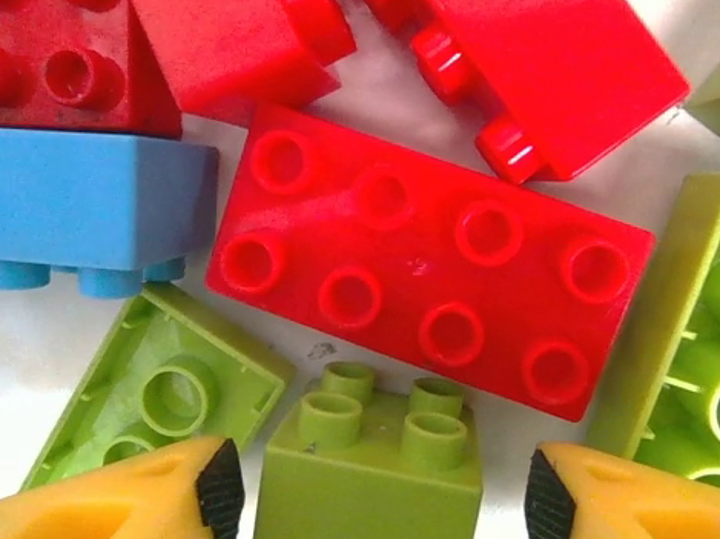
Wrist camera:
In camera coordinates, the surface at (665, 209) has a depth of 104 mm.
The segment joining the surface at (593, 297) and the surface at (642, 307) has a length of 23 mm.
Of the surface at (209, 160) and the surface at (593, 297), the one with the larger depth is the surface at (209, 160).
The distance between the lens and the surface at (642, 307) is 102 mm.
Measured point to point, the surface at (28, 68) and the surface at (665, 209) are 109 mm apart.
